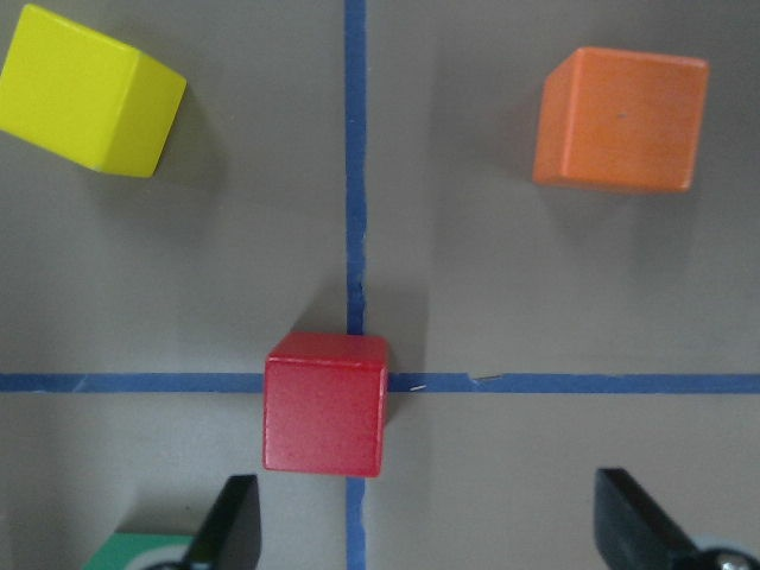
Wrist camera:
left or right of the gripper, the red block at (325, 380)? left
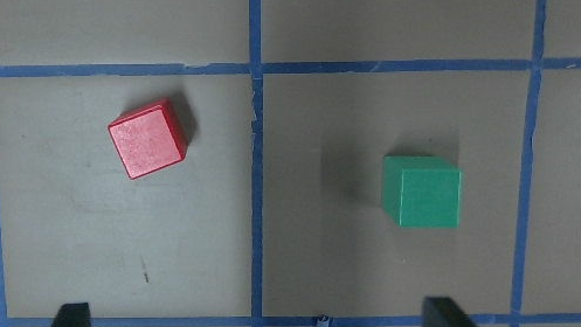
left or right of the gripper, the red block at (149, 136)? left
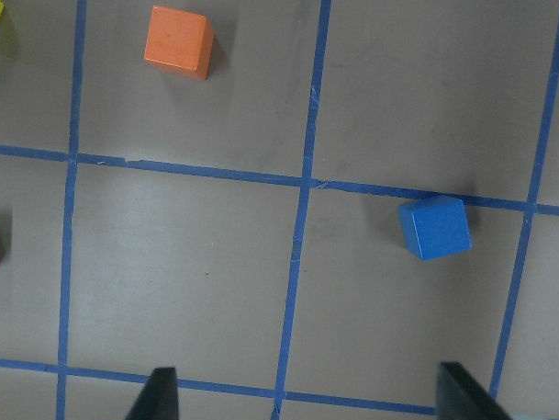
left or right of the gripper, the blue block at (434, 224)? right
